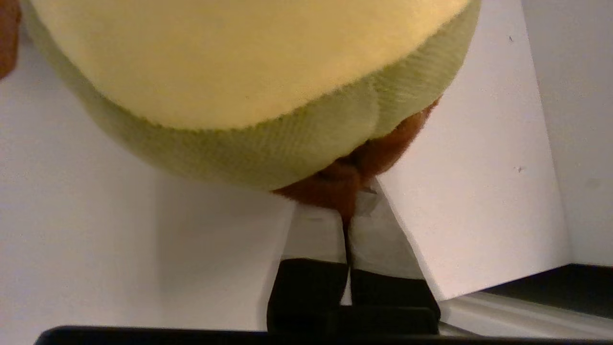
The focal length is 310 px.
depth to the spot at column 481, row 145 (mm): 215
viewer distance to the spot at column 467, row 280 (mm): 190
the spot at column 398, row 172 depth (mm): 183
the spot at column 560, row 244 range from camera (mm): 233
